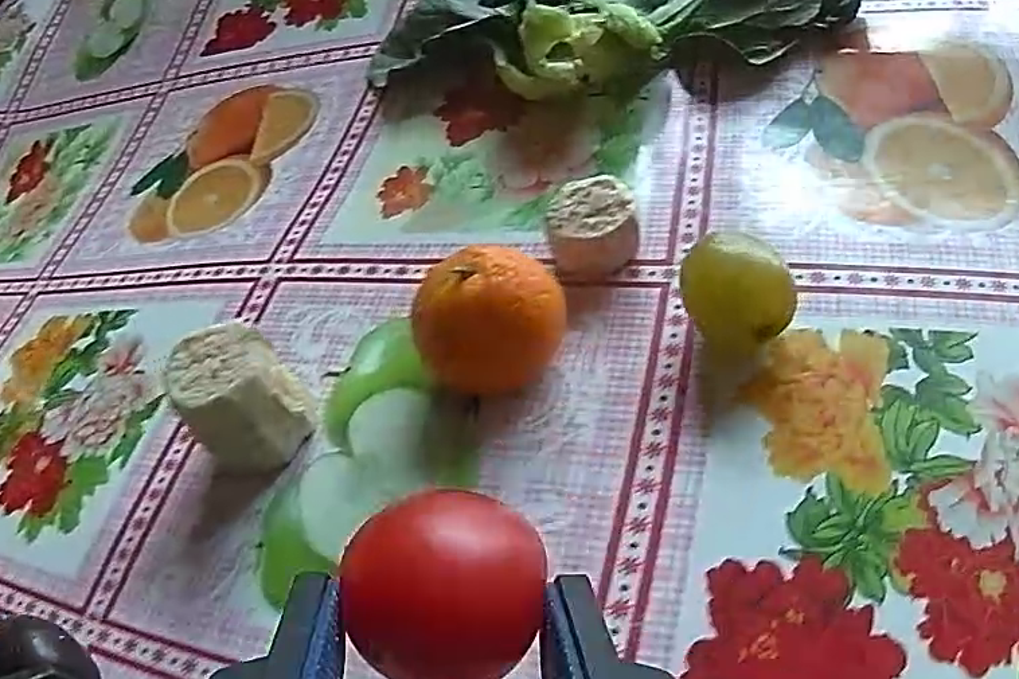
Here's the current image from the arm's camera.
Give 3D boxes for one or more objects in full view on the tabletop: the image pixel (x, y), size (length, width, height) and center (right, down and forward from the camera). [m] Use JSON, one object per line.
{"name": "orange fruit", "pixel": [485, 320], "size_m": [0.034, 0.024, 0.028], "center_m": [-0.004, -0.001, 0.189]}

